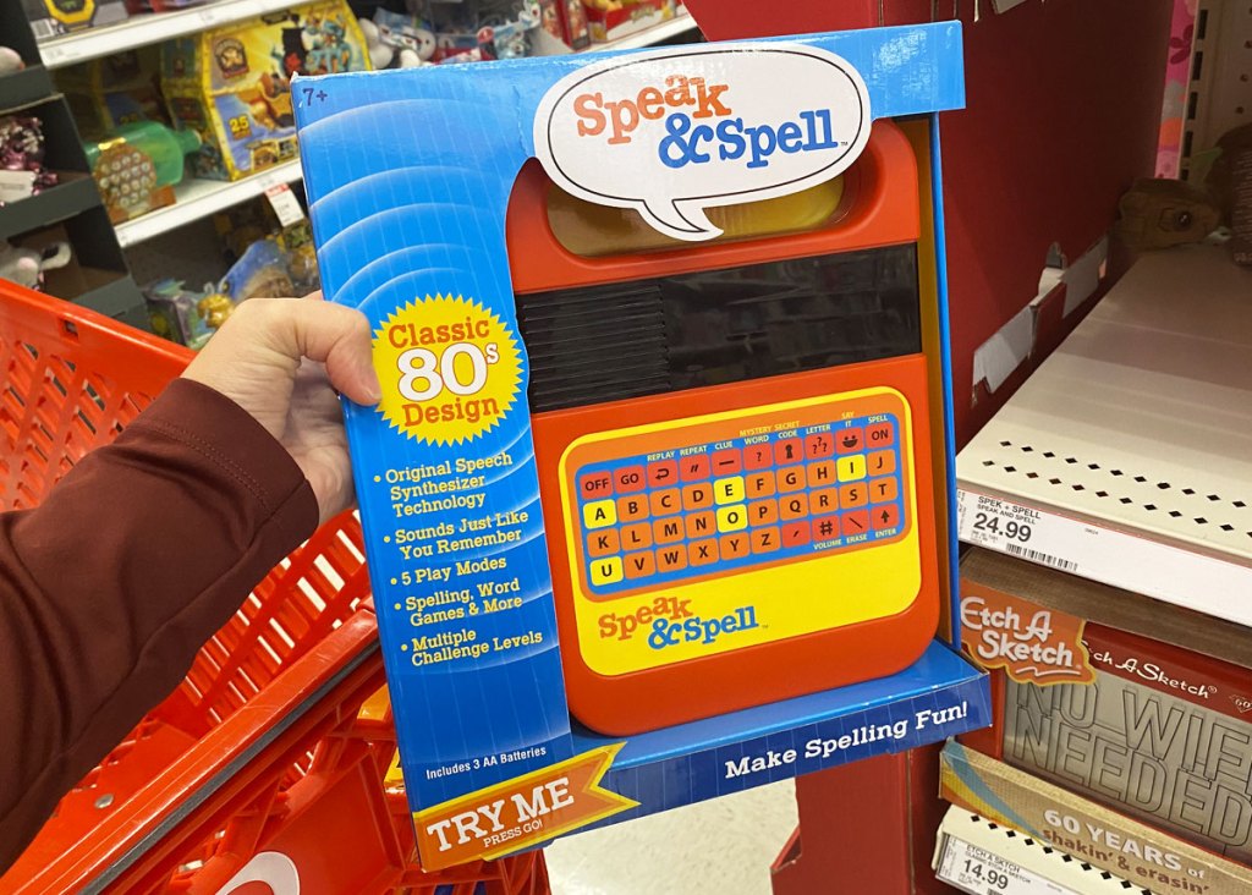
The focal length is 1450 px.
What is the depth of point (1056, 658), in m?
0.769
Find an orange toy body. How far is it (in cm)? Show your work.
Location: (734, 453)
Endpoints: (709, 713), (748, 207)
Size in pixels = √((748 − 709)² + (713 − 207)²) = 508 px
Physical size ≈ 20.9 cm
Distance from the camera = focal length × physical size ÷ size in pixels = 1450 × 20.9 ÷ 508 = 59.7 cm
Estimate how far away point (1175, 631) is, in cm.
73.8
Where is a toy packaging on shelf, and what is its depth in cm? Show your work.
Location: (646, 417)
Endpoints: (646, 811), (653, 54)
Size in pixels = √((653 − 646)² + (811 − 54)²) = 757 px
Physical size ≈ 30.2 cm
Distance from the camera = focal length × physical size ÷ size in pixels = 1450 × 30.2 ÷ 757 = 57.8 cm
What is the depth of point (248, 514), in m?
0.564
